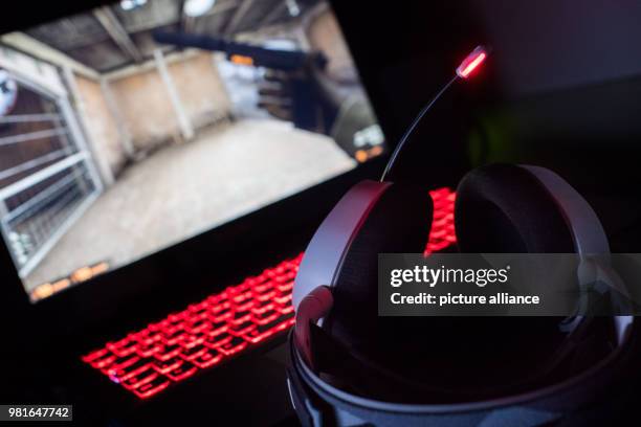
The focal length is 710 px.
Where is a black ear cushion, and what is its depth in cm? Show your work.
Pixel: (361, 262)
Endpoints: (338, 339), (414, 186)
Span in pixels = √((414 - 338)² + (339 - 186)²) = 171 px
Physical span ≈ 9.3 cm
Distance = focal length · physical span / span in pixels = 710 · 9.3 / 171 = 38.6 cm
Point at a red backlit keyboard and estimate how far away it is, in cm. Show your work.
Pixel: (223, 323)
Endpoints: (110, 377), (452, 214)
Span in pixels = √((452 - 110)² + (377 - 214)²) = 379 px
Physical span ≈ 29.7 cm
Distance = focal length · physical span / span in pixels = 710 · 29.7 / 379 = 55.6 cm
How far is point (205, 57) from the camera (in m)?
0.765
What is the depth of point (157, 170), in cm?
74.1
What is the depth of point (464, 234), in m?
0.462
